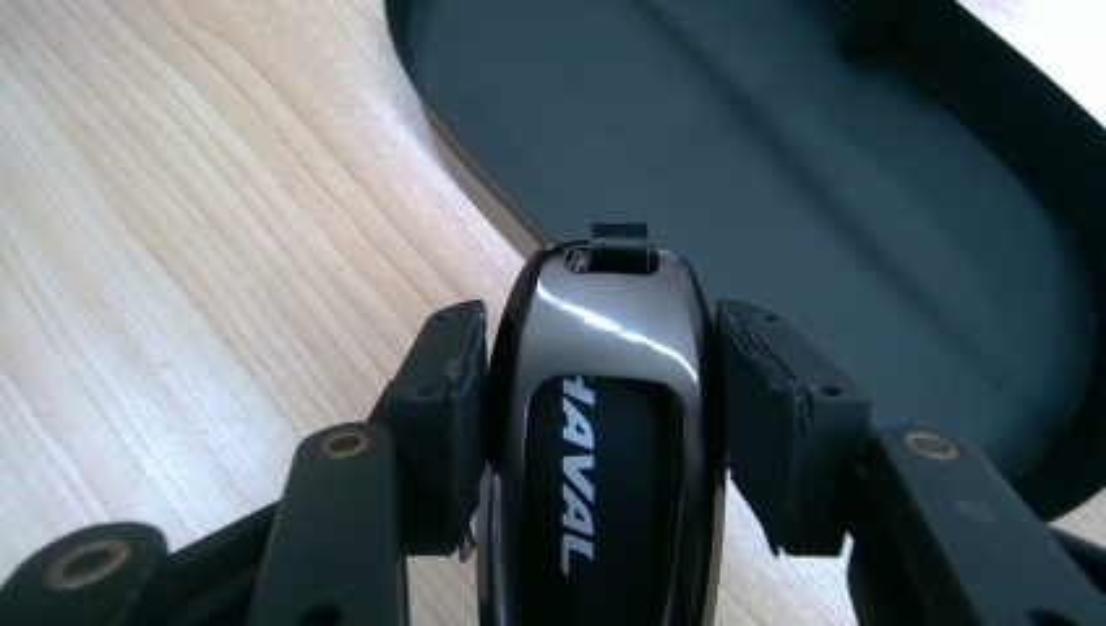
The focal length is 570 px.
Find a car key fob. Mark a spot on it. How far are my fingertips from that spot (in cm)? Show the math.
Where the fingertips would meet: at (597, 345), depth ≈ 11.2 cm
Car key fob: at (601, 509), depth ≈ 8.0 cm
Ahead = object depth − fingertip depth = 8.0 − 11.2 = -3.2 cm
Right of the fingertips ≈ -0.2 cm
Down from the fingertips ≈ 2.1 cm
Distance = √(ahead² + right² + down²) = √((-3.2)² + (-0.2)² + 2.1²) = 3.8 cm
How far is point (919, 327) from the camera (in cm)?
19.9
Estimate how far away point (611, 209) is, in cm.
21.0
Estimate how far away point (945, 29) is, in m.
0.196
